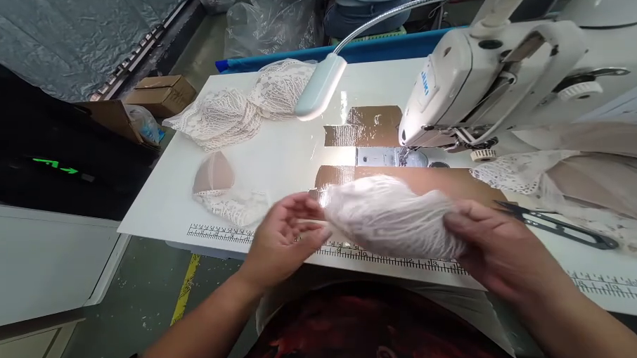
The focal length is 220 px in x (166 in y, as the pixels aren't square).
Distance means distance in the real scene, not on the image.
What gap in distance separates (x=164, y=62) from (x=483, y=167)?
8.105 feet

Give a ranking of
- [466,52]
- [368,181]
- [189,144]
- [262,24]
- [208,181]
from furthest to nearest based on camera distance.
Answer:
1. [262,24]
2. [189,144]
3. [208,181]
4. [368,181]
5. [466,52]

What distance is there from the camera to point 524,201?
0.334 metres

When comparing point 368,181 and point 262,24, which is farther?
point 262,24

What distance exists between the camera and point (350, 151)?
0.382 m

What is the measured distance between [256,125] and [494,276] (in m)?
0.411

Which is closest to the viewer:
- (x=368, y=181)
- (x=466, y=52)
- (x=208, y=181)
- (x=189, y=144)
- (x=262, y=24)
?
(x=466, y=52)

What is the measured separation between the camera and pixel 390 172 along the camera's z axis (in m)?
0.363

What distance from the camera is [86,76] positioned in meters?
1.105

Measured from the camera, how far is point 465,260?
0.253 m

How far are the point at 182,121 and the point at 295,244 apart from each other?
1.237 ft

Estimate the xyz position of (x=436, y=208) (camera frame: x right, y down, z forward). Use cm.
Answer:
(10.1, 3.3, 22.1)

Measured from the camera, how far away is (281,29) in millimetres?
1069

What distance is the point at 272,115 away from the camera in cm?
41.7

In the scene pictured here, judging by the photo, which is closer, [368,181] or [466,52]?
[466,52]

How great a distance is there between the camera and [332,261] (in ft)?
0.976

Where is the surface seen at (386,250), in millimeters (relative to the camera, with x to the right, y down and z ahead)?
(64, 93, 240)

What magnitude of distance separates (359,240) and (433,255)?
65 mm

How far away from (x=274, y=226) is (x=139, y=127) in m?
1.537

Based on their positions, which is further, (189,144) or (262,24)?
(262,24)

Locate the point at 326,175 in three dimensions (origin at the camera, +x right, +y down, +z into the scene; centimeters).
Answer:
(1.1, -0.8, 36.2)

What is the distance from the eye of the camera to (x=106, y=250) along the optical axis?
96.3cm

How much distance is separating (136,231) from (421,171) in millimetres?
475
